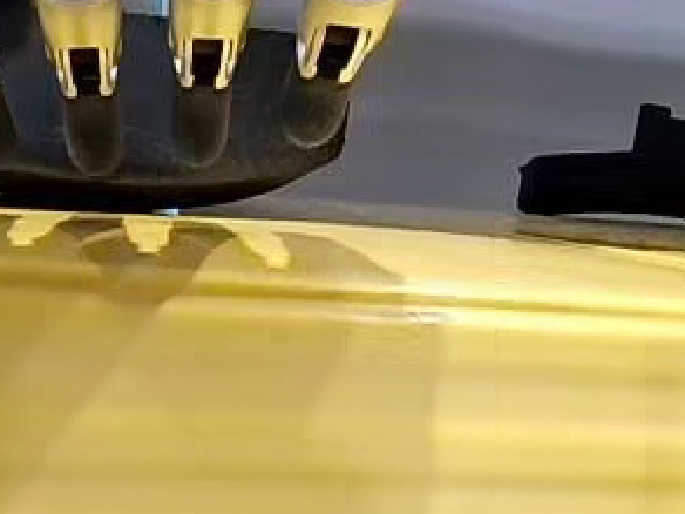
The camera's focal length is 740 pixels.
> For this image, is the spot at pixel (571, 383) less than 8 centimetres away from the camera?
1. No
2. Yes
1
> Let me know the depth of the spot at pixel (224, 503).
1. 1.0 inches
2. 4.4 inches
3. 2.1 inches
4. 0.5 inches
2
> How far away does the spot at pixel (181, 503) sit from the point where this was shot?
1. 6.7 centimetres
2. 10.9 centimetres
2
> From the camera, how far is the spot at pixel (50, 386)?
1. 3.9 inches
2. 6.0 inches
1
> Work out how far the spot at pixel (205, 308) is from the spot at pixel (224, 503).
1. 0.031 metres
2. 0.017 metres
1
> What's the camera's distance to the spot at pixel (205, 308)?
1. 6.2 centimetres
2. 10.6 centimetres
2
